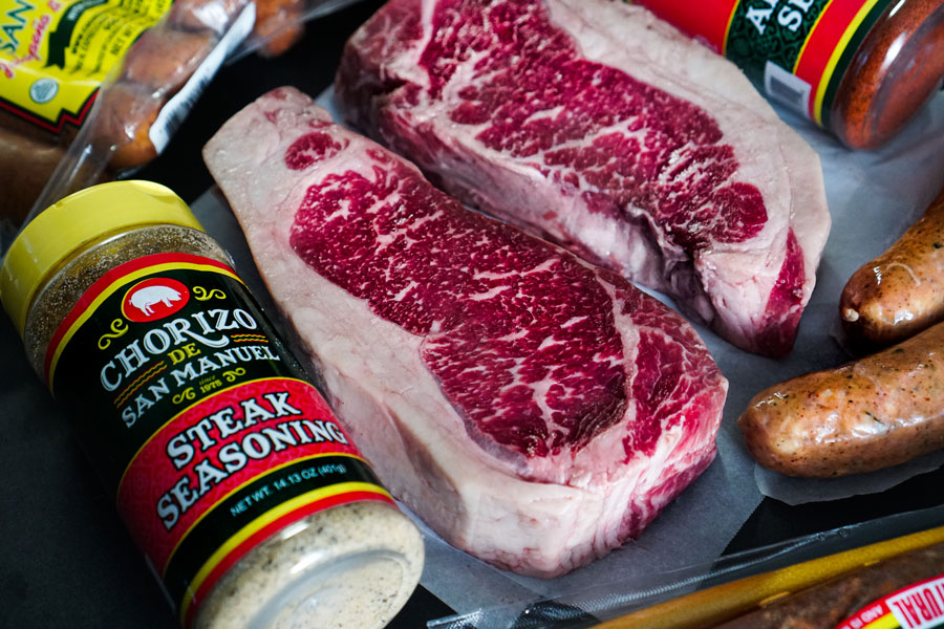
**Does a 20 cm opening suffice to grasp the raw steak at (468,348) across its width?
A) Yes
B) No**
A) Yes

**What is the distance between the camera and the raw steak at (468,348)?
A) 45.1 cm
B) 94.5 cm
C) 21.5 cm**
A) 45.1 cm

